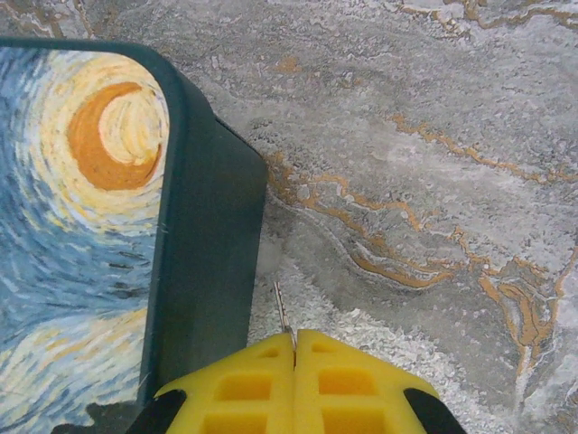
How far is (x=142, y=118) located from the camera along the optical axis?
0.07 metres

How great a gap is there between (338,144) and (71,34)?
12.6cm

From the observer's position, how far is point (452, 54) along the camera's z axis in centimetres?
12.6

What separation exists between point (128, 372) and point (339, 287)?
83 mm

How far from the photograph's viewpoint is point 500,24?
0.12 metres

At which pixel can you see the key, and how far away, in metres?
(281, 308), 0.133 metres

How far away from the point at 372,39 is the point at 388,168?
0.05 metres

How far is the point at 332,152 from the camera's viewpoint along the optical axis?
0.433ft

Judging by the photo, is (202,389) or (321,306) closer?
(202,389)

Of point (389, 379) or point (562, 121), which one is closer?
point (389, 379)

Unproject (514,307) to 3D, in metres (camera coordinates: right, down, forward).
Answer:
(0.077, 0.031, 0.121)

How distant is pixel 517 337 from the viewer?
12.0 centimetres

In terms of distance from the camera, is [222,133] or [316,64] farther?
[316,64]

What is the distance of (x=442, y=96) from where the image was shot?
0.414ft

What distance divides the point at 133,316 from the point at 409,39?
128 millimetres

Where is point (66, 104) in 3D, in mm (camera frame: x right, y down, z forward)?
(-43, -22, 68)

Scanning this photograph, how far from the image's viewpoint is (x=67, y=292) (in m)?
0.06

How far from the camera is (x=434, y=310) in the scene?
0.12m
